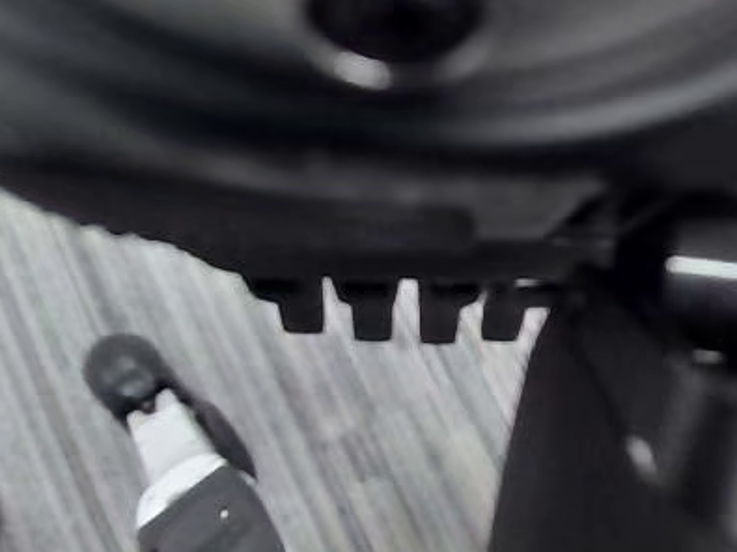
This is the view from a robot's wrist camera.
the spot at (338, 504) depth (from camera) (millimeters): 530
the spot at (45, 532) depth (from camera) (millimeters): 503
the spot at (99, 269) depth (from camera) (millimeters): 564
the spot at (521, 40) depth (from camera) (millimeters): 47
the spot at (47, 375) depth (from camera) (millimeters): 536
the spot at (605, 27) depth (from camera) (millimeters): 47
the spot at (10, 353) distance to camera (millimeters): 538
